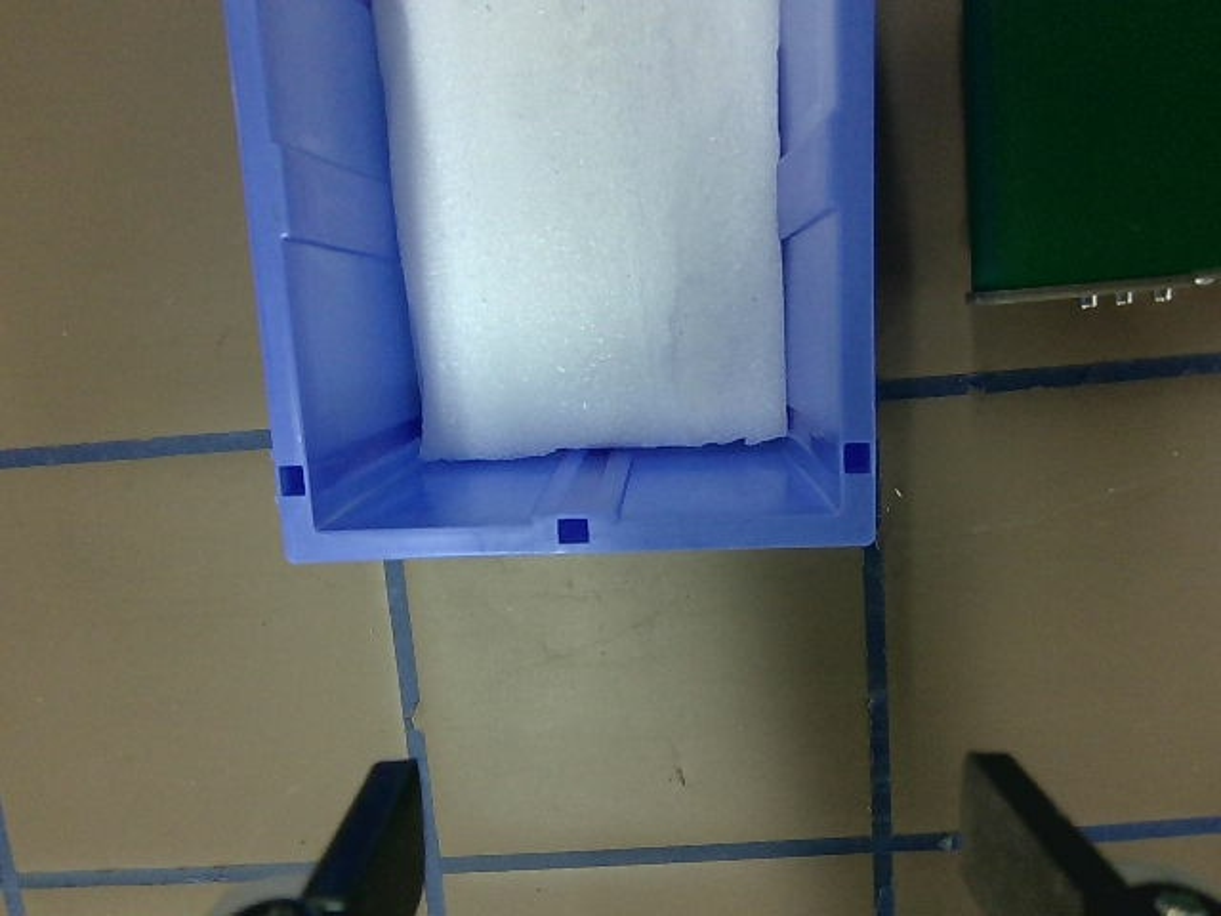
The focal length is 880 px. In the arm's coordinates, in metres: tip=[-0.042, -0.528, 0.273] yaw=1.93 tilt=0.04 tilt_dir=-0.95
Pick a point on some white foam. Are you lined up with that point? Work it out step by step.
White foam: pixel (586, 147)
Where the gripper would land: (668, 507)
Error right in the picture ≈ -0.032 m
Error up in the picture ≈ 0.164 m
Picture right, in the arm's axes = (cos(yaw), sin(yaw)) = (cos(1.93), sin(1.93)) = (-0.352, 0.936)
Picture up, in the arm's axes = (-sin(yaw), cos(yaw)) = (-0.936, -0.352)
Move = error right × picture right + error up × picture up = -0.032 × (-0.352, 0.936) + 0.164 × (-0.936, -0.352) = (-0.142, -0.088) m
Target = tip + move = (-0.042, -0.528) + (-0.142, -0.088) = (-0.184, -0.616) m
Distance to move = √((-0.142)² + (-0.088)²) = 0.167 m
Lined up (within 0.02 m)? 0.167 ≥ 0.02, so no
